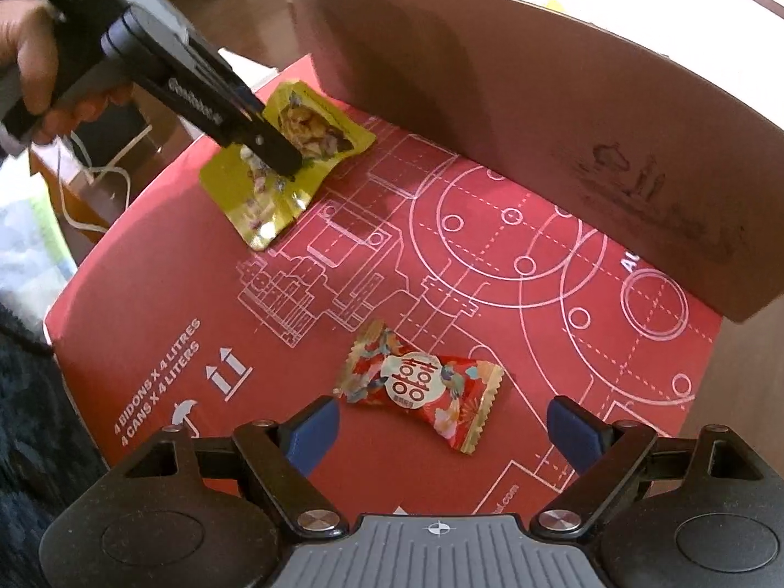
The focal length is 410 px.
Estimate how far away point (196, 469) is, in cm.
6.5
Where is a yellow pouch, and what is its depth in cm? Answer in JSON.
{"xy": [261, 201], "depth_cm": 22.9}
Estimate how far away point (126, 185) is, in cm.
110.7
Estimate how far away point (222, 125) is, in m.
0.158
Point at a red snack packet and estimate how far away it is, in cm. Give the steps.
Position in the image: (453, 393)
Opposite edges: (347, 358), (488, 411)
Apparent size = √((488 − 347)² + (411 − 358)²) = 151 px
Physical size ≈ 6.8 cm
Distance = focal length × physical size ÷ apparent size = 410 × 6.8 ÷ 151 = 18.5 cm
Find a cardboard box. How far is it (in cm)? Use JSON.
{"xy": [676, 110], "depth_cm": 13.0}
